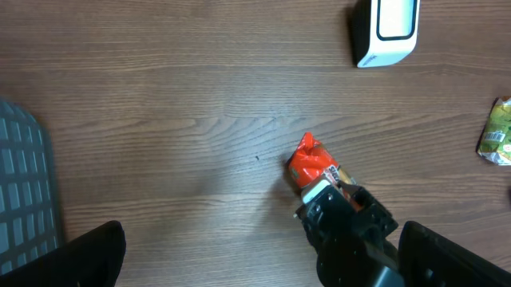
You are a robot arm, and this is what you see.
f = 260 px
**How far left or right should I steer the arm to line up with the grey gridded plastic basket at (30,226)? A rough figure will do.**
10 in left

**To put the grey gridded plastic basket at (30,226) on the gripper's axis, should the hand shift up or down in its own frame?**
down

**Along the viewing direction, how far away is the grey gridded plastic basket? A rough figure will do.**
11 in

